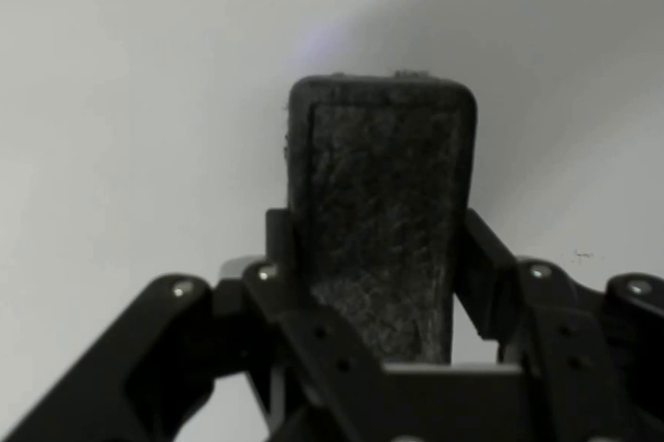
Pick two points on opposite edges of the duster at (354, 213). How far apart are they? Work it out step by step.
Real span ~ 4.6 cm
Edge pixels: (288, 208), (460, 222)
Span in the image = sqrt((460 - 288)**2 + (222 - 208)**2) = 173 px
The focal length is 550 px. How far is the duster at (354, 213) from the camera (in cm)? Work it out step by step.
Distance = focal length * real span / span in the image = 550 * 4.6 / 173 = 14.6 cm
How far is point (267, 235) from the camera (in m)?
0.15
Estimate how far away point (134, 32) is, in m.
0.24
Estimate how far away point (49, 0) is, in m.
0.24
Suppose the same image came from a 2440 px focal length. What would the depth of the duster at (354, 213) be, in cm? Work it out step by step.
Distance = focal length * real span / span in the image = 2440 * 4.6 / 173 = 64.9 cm
